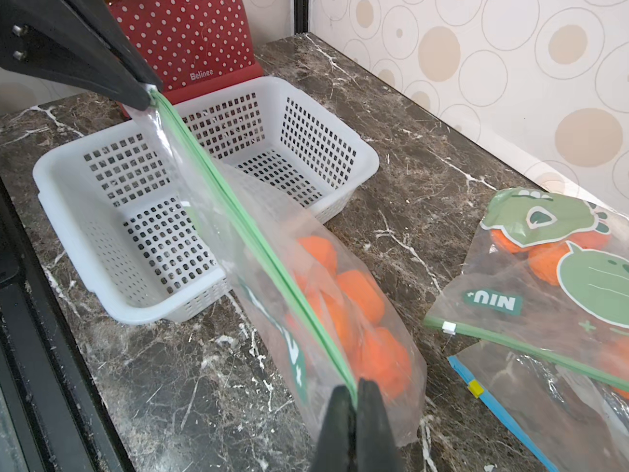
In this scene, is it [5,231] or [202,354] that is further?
[5,231]

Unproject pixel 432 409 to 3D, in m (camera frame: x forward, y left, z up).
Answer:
(0.363, -0.135, -0.183)

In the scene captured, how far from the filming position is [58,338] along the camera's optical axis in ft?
1.326

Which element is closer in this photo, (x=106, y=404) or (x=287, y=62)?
(x=106, y=404)

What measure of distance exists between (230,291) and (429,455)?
0.952 feet

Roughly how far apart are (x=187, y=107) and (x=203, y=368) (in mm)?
328

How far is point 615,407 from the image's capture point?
361mm

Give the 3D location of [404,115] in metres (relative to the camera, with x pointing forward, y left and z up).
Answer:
(0.683, -0.201, 0.249)

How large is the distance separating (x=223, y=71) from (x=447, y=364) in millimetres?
617

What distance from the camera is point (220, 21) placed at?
1.942ft

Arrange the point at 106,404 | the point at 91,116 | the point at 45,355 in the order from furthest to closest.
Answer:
the point at 91,116
the point at 45,355
the point at 106,404

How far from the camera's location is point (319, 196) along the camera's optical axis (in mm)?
528

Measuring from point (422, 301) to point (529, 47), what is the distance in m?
0.472

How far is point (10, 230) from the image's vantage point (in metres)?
0.480

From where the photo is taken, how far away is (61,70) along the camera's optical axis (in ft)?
0.688

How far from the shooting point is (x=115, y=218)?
479 mm

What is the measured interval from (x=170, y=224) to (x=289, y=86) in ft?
0.874

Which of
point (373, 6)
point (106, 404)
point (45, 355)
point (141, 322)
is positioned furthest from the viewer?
point (373, 6)

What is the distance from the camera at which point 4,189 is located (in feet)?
1.730

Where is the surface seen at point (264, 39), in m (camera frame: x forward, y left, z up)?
(0.888, 0.135, 0.504)

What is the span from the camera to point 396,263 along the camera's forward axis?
47.0 cm

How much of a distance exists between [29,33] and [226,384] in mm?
321

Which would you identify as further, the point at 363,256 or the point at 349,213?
the point at 349,213
